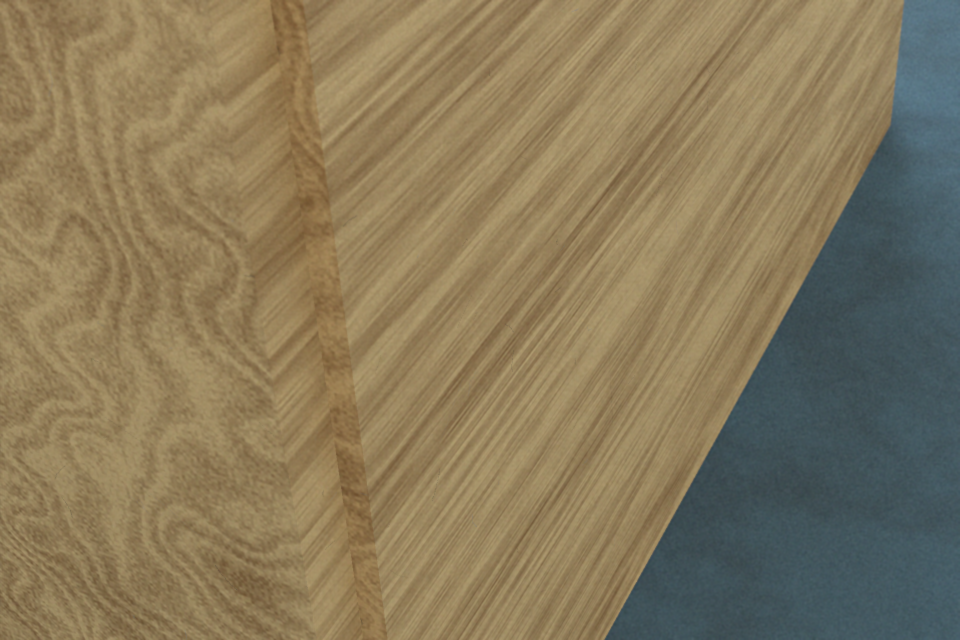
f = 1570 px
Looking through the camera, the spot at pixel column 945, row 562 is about 279 millimetres away.
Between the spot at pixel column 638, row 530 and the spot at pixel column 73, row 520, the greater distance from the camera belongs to the spot at pixel column 638, row 530.
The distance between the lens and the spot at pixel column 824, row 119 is 334 millimetres.
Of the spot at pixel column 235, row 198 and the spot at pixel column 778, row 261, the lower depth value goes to the spot at pixel column 235, row 198.
